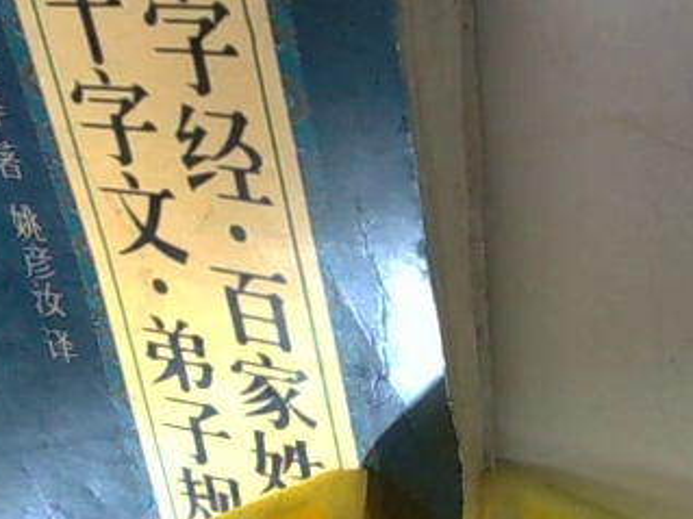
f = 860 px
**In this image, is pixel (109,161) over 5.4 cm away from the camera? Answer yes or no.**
yes

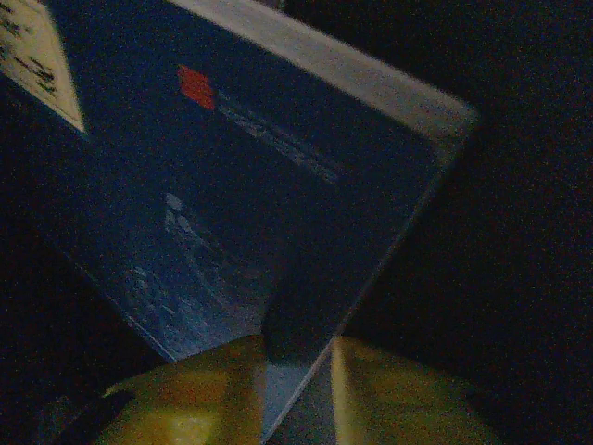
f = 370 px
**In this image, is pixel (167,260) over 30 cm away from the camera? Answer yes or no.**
no

